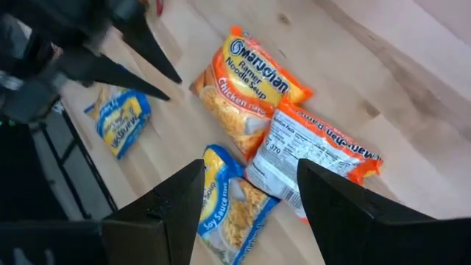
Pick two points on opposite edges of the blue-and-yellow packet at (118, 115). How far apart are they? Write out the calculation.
Real size ≈ 9.2 cm
Opposite edges: (98, 99), (138, 132)
Size in pixels = sqrt((138 - 98)^2 + (132 - 99)^2) = 52 px
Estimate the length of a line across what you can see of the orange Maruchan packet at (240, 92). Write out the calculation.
Real size ≈ 9.9 cm
Opposite edges: (216, 117), (273, 59)
Size in pixels = sqrt((273 - 216)^2 + (117 - 59)^2) = 81 px
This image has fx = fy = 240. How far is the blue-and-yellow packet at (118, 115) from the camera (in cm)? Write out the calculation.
Depth = focal length * real size / size in pixels = 240 * 9.2 / 52 = 42.5 cm
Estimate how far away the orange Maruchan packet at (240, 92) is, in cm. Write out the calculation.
Depth = focal length * real size / size in pixels = 240 * 9.9 / 81 = 29.3 cm
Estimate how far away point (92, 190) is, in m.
2.13
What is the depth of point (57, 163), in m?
2.39
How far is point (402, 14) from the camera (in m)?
0.23
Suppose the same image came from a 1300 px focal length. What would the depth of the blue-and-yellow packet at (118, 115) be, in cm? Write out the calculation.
Depth = focal length * real size / size in pixels = 1300 * 9.2 / 52 = 230.0 cm
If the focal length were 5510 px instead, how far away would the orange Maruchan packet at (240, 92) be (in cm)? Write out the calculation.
Depth = focal length * real size / size in pixels = 5510 * 9.9 / 81 = 673.4 cm
